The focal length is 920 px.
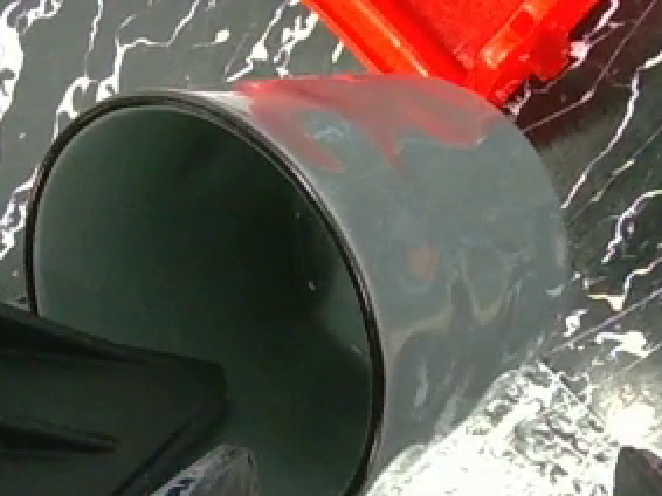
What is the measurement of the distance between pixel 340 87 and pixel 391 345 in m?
0.062

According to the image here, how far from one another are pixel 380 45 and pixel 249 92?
0.715ft

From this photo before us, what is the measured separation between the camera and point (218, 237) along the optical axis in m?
0.225

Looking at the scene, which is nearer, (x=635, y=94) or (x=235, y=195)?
(x=235, y=195)

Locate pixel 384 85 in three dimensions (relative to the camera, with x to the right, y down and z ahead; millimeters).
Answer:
(12, -34, 200)

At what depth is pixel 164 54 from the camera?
0.466m

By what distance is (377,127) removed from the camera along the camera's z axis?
6.79 inches

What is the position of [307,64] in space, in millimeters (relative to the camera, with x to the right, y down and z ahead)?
(-10, -83, 436)

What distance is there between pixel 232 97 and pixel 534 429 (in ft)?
0.877

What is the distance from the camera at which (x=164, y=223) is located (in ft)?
0.696

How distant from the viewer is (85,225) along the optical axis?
197 mm

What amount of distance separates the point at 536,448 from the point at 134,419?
24.2 centimetres

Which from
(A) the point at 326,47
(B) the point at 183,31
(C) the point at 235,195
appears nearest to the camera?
(C) the point at 235,195

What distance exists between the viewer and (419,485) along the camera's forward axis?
1.350 ft

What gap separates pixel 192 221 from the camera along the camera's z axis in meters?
0.217

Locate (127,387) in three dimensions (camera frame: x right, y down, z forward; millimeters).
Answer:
(-42, 29, 197)

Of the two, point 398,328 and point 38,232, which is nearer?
point 398,328

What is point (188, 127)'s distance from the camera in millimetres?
194

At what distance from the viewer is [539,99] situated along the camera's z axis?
39.3 centimetres

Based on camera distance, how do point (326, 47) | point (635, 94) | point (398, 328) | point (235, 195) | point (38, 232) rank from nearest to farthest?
1. point (398, 328)
2. point (38, 232)
3. point (235, 195)
4. point (635, 94)
5. point (326, 47)

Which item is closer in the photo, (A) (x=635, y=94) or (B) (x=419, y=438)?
(B) (x=419, y=438)

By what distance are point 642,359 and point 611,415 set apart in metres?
0.028
